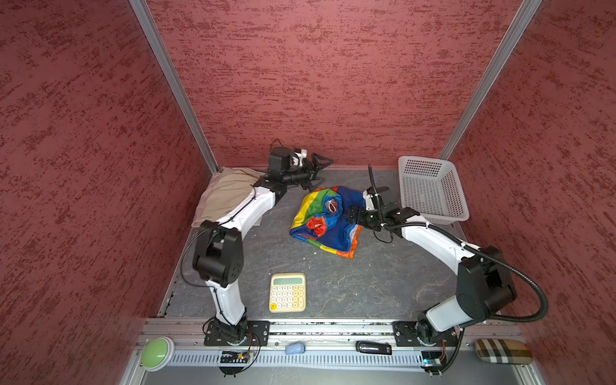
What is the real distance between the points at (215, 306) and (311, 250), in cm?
43.1
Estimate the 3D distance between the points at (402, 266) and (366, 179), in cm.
47.3
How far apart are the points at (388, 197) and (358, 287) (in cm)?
37.8
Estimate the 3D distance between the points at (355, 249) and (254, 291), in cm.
41.0
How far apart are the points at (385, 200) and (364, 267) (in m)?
0.34
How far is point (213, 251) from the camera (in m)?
0.52
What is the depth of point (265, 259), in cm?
92.1
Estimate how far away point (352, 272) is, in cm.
89.1
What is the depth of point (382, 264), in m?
0.91
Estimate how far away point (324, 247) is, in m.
0.93
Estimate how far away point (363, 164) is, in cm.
126.3
